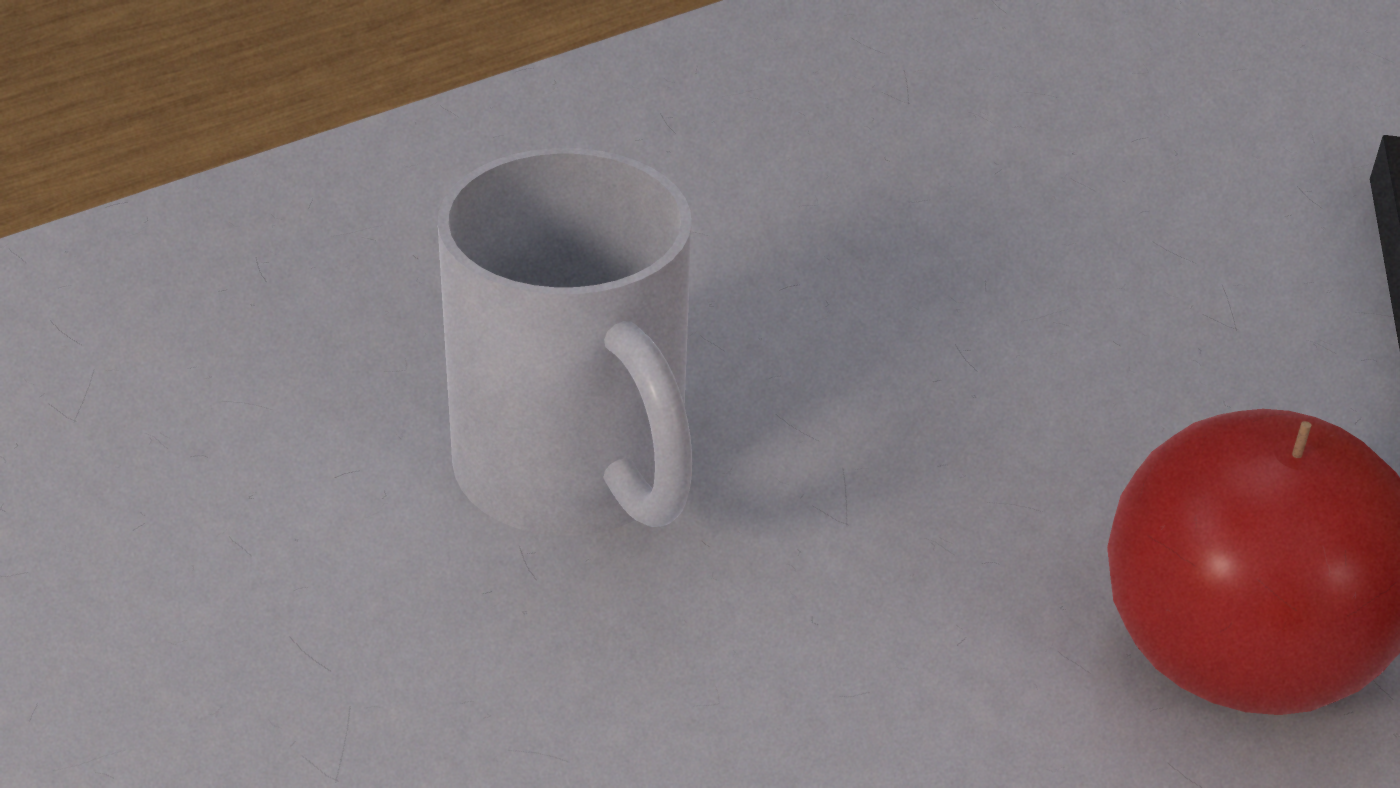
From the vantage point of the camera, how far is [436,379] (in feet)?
2.077

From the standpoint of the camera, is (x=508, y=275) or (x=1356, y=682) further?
(x=508, y=275)

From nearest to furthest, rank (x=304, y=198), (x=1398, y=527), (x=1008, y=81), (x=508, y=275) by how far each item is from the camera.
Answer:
1. (x=1398, y=527)
2. (x=508, y=275)
3. (x=304, y=198)
4. (x=1008, y=81)

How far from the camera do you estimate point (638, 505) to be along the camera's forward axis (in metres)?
0.551

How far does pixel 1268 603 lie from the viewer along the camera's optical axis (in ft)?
1.609

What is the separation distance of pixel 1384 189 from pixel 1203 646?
0.278 meters

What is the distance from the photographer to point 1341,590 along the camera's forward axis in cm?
48.9

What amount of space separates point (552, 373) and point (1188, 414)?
0.216m

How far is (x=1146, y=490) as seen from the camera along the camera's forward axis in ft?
1.699

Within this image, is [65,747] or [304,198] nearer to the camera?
[65,747]

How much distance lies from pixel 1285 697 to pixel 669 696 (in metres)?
0.160

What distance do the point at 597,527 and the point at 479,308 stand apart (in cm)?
8.2

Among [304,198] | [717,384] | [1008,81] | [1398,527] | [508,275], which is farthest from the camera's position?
[1008,81]

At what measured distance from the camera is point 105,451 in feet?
1.974

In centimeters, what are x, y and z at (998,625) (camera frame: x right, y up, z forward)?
(8.4, -6.5, 55.9)

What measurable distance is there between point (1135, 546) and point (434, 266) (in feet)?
0.901

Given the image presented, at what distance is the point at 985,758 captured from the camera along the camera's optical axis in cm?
52.2

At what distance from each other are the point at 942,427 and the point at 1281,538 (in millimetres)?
151

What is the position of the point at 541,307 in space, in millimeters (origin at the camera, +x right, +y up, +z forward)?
(-42, 23, 527)

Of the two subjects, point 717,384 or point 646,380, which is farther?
point 717,384

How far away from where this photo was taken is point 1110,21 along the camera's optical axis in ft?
2.706

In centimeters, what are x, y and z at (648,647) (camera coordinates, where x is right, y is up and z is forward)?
(-1.4, -7.0, 54.8)

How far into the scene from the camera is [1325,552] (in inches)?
19.26
